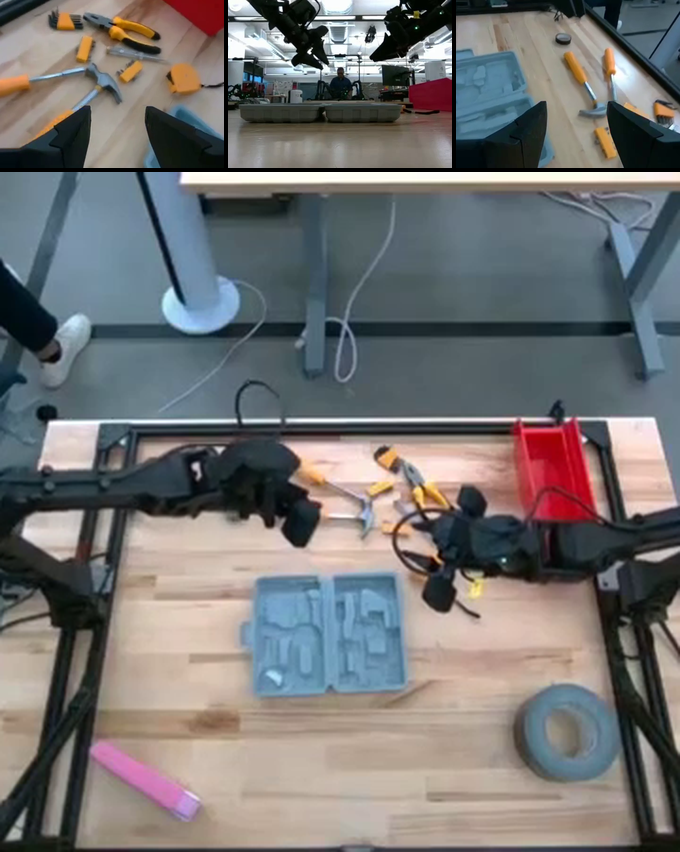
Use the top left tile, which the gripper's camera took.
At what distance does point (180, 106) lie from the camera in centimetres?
28.2

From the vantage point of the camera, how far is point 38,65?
25.9 centimetres

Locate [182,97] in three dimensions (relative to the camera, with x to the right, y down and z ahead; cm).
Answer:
(12.9, 2.6, 32.3)

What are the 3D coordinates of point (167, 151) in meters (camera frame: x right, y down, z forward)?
(0.025, 0.031, 0.080)

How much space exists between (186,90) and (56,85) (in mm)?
222

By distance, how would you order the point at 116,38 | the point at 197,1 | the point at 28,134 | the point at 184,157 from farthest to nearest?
1. the point at 197,1
2. the point at 116,38
3. the point at 28,134
4. the point at 184,157

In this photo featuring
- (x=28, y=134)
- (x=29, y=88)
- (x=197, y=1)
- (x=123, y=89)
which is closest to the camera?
(x=28, y=134)

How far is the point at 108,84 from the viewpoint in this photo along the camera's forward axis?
0.265 m

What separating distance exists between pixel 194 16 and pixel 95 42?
0.267m

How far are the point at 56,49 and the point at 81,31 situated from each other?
62 millimetres

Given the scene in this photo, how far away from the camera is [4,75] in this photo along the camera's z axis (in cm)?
23.7

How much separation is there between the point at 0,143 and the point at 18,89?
0.070m

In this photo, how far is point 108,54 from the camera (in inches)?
12.19

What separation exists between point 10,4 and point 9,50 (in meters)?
0.078

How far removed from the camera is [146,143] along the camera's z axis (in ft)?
0.867

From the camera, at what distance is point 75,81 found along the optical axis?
0.268 meters

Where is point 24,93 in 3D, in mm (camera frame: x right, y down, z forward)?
(-123, 13, 236)

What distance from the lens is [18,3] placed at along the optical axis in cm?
27.2

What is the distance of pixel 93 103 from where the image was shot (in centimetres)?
26.3

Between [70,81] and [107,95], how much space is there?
63mm

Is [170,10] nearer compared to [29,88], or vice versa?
[29,88]

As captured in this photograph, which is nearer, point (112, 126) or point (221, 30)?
point (112, 126)
